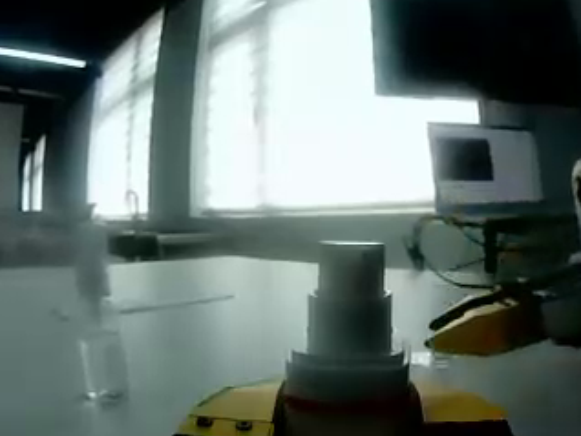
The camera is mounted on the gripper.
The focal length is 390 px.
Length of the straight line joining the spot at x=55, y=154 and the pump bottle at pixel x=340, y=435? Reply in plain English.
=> Around 5.44 m.
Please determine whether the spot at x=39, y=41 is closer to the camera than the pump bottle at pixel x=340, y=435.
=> no
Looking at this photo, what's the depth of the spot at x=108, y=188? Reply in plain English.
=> Roughly 3.41 m from the viewpoint.
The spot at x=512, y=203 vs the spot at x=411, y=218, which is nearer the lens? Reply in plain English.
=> The nearer one is the spot at x=512, y=203.
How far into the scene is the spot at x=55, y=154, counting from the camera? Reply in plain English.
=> 4.43 m or so.
